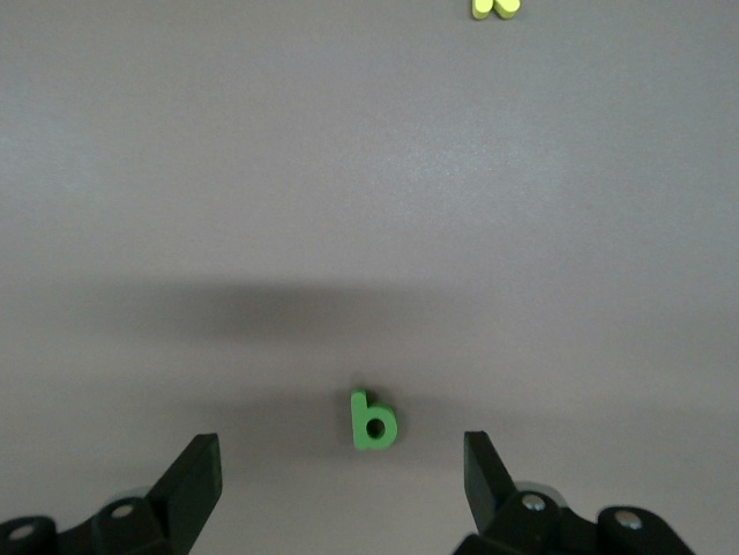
### Taking depth into account, what's the distance between pixel (60, 139) and the lone green letter at (374, 419)?
[A] 22 cm
[B] 44 cm
[A]

### For this image, determine the depth of pixel (267, 43).
[A] 11 cm
[B] 5 cm
[C] 23 cm
[D] 2 cm
[C]

### distance from pixel (267, 43) to pixel (433, 369)?
[A] 10 cm
[B] 37 cm
[C] 19 cm
[D] 70 cm
[C]

### What distance is the lone green letter at (374, 419) from the camera at?
[A] 24 cm
[B] 82 cm
[C] 44 cm
[D] 152 cm
[A]

### Is pixel (60, 139) more distant from the camera than 38 cm?
[A] No
[B] Yes
[A]

### Range to pixel (373, 148)?
[A] 12 cm
[B] 16 cm
[C] 33 cm
[D] 23 cm
[D]

